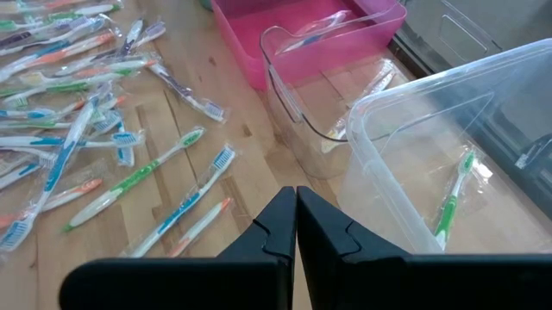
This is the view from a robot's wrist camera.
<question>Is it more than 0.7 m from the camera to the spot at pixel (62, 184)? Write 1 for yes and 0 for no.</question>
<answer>0</answer>
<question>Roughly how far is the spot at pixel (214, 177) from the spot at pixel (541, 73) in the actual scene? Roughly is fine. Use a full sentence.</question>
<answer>Taking depth into account, the spot at pixel (214, 177) and the spot at pixel (541, 73) are 0.36 m apart.</answer>
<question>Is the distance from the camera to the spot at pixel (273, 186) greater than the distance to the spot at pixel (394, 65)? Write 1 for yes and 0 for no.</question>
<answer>0</answer>
